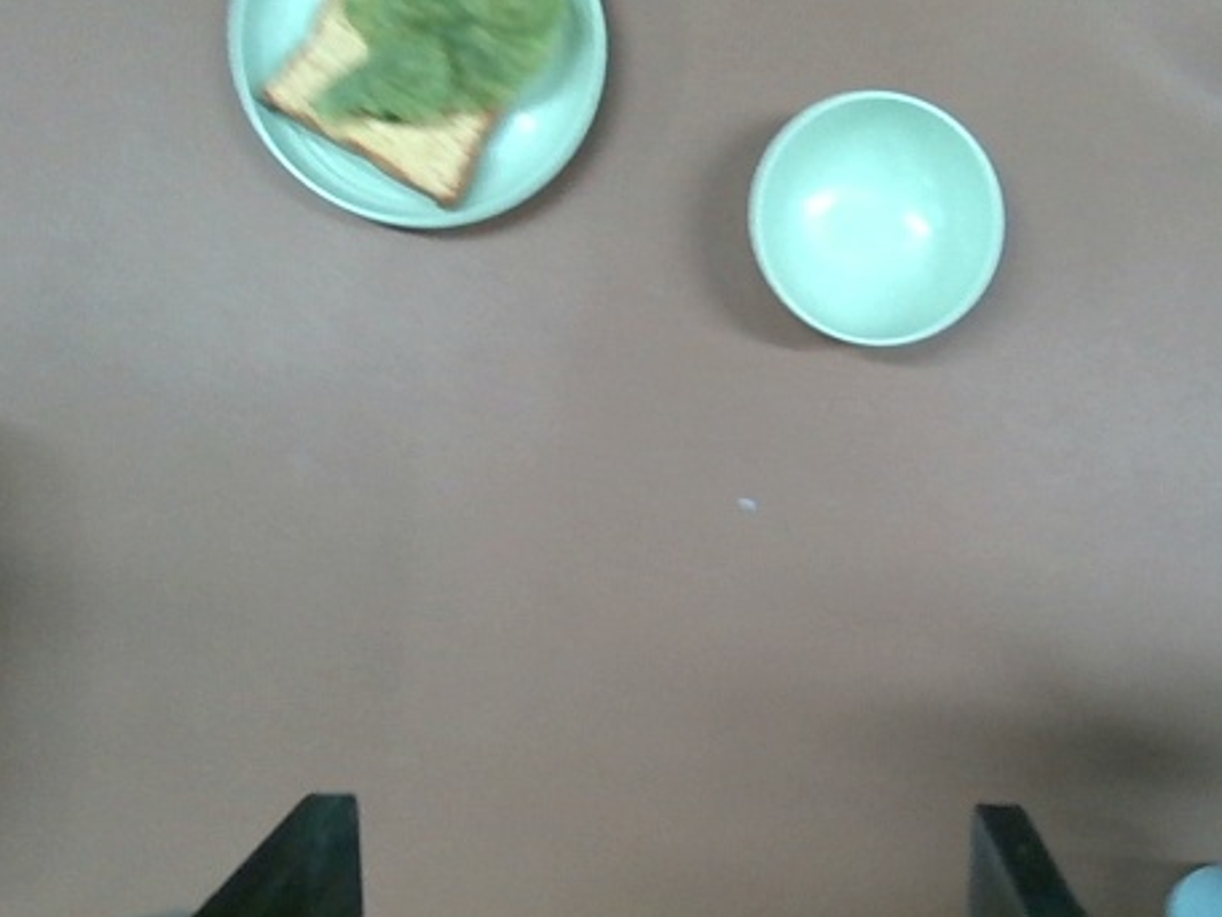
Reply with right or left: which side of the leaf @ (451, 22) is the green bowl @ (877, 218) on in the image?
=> Right
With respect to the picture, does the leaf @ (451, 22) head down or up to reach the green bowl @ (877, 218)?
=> Down
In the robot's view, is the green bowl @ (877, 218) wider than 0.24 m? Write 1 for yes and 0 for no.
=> 0
